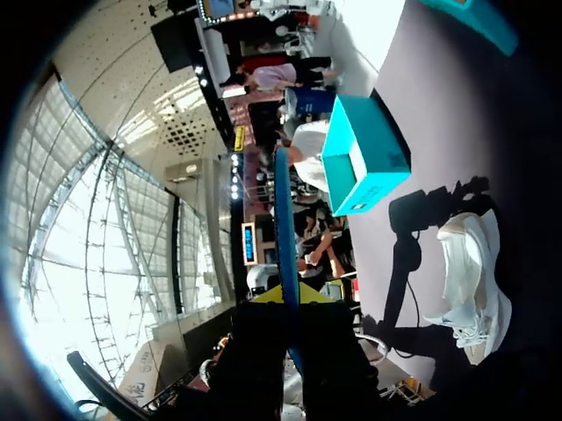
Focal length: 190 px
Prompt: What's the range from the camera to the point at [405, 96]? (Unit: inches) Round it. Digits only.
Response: 14

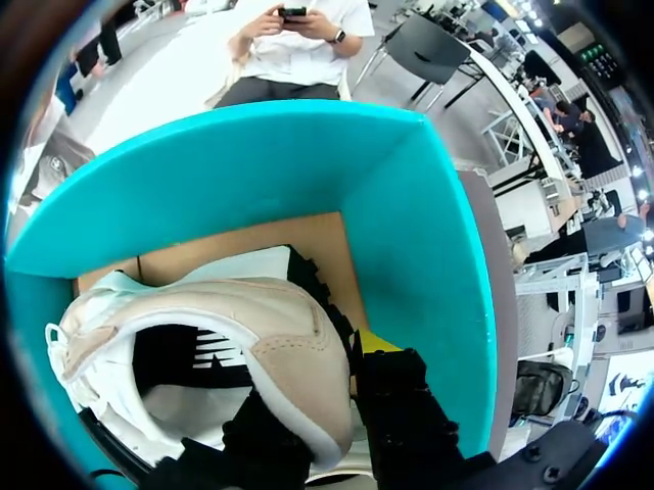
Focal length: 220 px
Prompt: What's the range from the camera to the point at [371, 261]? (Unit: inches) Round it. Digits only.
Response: 7

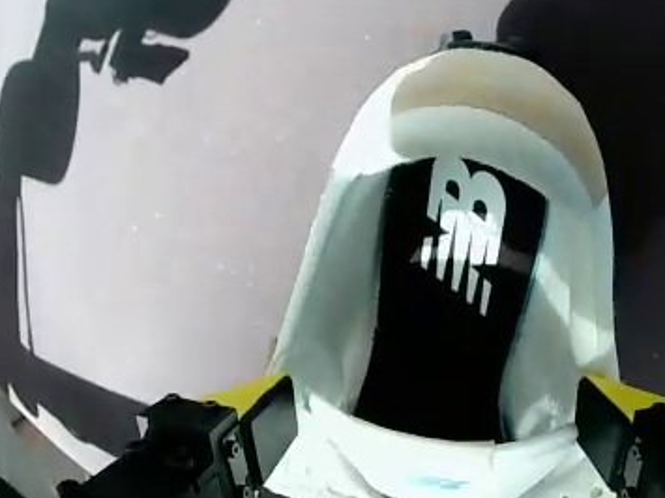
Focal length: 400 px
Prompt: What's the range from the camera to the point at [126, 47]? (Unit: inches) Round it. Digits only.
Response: 8

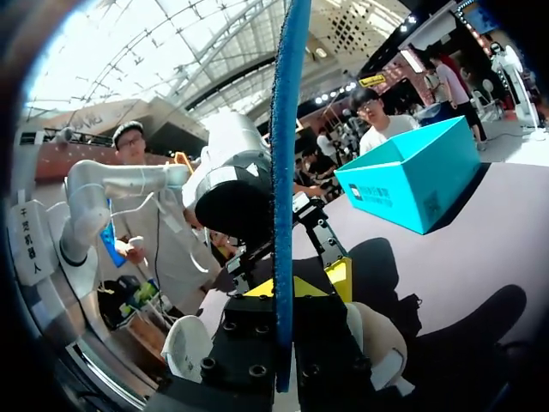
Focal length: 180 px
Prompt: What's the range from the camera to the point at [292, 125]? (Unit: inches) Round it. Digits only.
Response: 2

